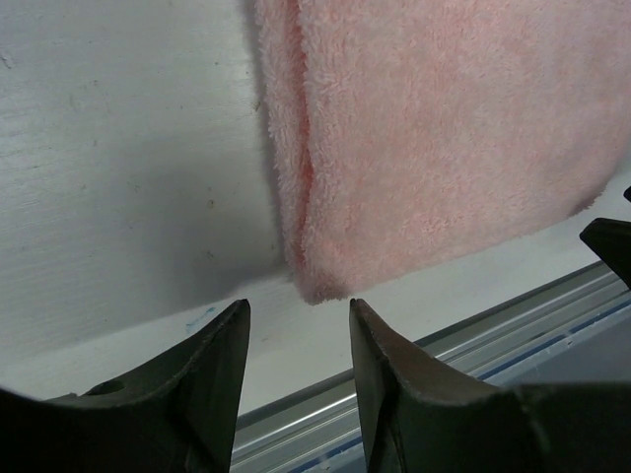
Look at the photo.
The pink towel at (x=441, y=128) closer than 0.2 meters to the fingertips? Answer yes or no.
=> Yes
